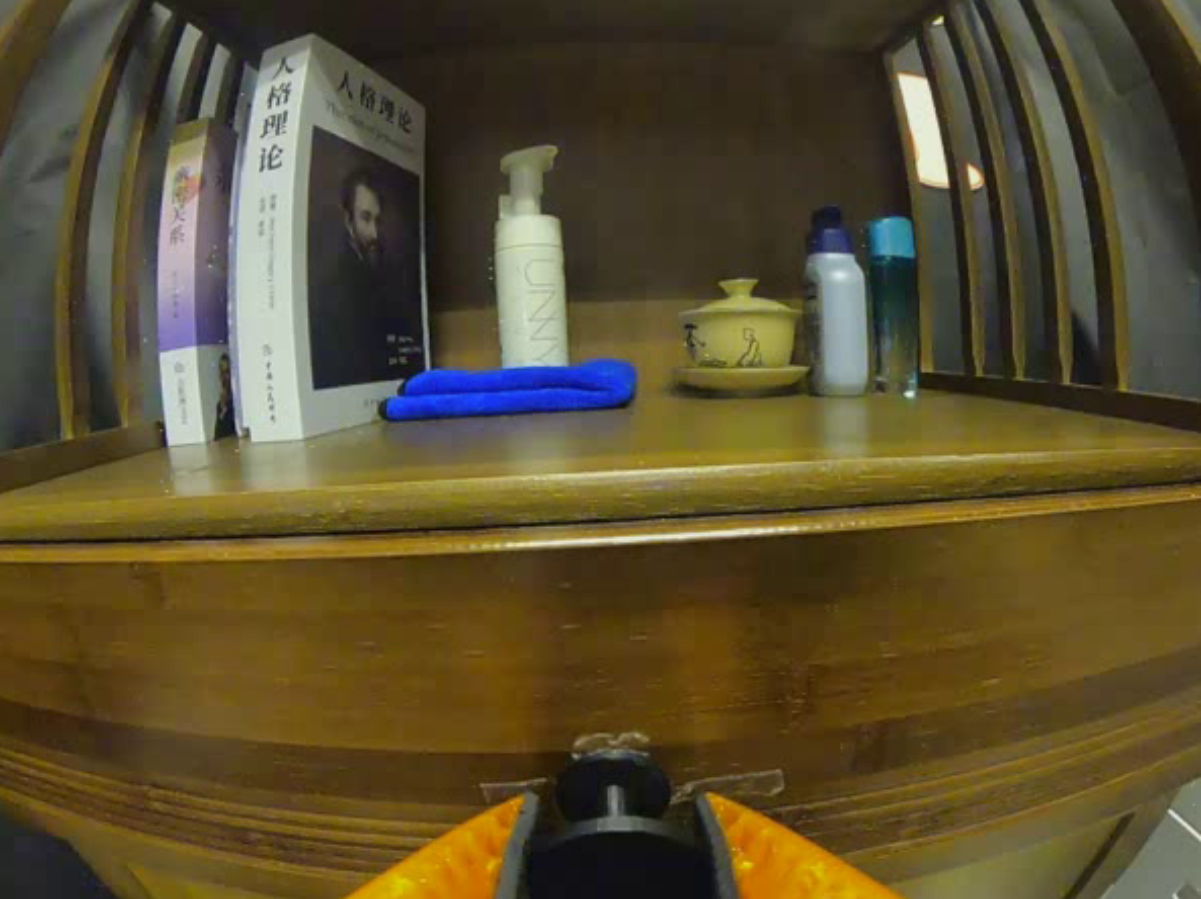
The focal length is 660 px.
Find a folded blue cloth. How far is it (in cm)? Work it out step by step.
Pixel: (511, 389)
Endpoints: (393, 397), (635, 382)
Size in pixels = √((635 − 393)² + (397 − 382)²) = 242 px
Real size ≈ 13.9 cm
Distance = focal length × real size ÷ size in pixels = 660 × 13.9 ÷ 242 = 37.9 cm
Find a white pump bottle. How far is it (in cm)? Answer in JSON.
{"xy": [529, 264], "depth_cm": 38.1}
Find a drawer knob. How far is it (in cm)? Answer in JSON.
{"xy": [614, 851], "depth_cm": 11.3}
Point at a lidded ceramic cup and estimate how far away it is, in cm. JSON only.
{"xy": [742, 329], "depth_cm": 38.2}
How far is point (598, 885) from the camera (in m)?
0.112
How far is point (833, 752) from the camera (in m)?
0.155
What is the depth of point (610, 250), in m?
0.485
